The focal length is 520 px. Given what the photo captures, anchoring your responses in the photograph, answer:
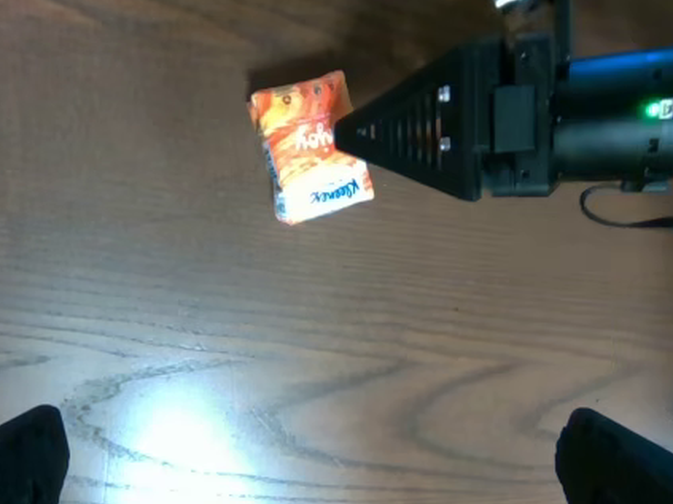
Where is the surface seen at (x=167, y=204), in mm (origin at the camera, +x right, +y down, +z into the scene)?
(-96, -27, 288)

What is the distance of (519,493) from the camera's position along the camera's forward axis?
0.383 meters

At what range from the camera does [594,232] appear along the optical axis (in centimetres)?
37.9

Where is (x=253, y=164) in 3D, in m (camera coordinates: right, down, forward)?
(-0.049, -0.051, 0.300)

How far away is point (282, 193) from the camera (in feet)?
0.898

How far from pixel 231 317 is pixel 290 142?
0.361ft

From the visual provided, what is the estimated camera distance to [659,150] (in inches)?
8.38

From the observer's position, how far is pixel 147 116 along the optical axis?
0.280m

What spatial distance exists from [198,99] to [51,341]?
0.158 m

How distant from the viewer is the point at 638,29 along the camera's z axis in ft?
1.220

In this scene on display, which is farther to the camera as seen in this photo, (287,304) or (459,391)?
(459,391)

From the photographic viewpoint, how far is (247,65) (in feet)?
0.962

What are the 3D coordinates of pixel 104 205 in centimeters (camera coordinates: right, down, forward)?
(-12.8, -2.5, 27.8)

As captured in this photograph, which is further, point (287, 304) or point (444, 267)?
point (444, 267)

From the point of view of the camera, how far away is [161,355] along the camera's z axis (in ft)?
0.972

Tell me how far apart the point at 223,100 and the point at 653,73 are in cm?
20.7

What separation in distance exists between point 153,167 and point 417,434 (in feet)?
0.794

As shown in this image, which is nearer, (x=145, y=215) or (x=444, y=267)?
(x=145, y=215)

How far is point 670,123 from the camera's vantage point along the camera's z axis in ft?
0.680

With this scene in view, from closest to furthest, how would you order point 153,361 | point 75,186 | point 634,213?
point 75,186
point 153,361
point 634,213

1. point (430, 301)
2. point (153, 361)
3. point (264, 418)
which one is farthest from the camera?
point (430, 301)

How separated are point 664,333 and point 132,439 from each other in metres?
0.392

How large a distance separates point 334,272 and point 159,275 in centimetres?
10.5
